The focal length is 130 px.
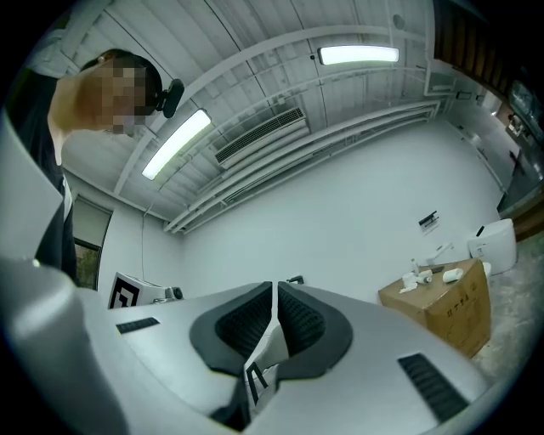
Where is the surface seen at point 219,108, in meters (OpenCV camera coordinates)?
(-0.632, -1.304, 1.163)

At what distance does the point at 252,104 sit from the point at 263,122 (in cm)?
27.6

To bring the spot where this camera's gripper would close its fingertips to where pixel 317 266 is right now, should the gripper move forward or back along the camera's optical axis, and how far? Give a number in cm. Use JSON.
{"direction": "forward", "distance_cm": 124.7}

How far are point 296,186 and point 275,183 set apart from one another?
0.318 m

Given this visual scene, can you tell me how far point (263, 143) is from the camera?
1.523 meters

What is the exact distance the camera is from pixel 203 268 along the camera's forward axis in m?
2.021

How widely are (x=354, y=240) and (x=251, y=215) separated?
58.40 inches

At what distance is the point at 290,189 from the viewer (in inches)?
74.13

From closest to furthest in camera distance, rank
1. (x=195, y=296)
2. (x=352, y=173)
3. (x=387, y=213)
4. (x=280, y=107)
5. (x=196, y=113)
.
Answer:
(x=196, y=113), (x=387, y=213), (x=280, y=107), (x=352, y=173), (x=195, y=296)

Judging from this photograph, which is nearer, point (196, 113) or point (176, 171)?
point (196, 113)

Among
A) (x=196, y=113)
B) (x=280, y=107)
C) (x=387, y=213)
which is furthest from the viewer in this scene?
(x=280, y=107)

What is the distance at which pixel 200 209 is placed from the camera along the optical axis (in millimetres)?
2057

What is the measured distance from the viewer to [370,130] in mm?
1503

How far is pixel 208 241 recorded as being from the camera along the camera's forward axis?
218.9 centimetres

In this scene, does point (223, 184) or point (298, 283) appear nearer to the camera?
point (298, 283)

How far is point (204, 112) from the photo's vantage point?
0.946 meters

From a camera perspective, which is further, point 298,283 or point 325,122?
point 325,122

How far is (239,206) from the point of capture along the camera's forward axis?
7.202 ft

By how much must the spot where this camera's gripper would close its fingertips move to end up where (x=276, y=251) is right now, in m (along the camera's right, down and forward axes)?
(0.049, 0.363, 1.510)

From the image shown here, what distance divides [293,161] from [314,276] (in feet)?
5.237

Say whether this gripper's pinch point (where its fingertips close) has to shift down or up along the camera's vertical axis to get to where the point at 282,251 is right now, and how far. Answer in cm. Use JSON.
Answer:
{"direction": "down", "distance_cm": 36.5}

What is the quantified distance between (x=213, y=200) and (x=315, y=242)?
1.669 metres

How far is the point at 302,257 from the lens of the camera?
4.804 feet

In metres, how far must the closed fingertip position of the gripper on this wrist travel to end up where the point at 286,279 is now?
1.499

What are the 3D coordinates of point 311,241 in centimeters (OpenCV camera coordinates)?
(45.6, 27.4, 148.4)

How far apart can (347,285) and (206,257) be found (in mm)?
2166

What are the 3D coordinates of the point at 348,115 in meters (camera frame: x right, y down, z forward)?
(1.173, -1.620, 1.518)
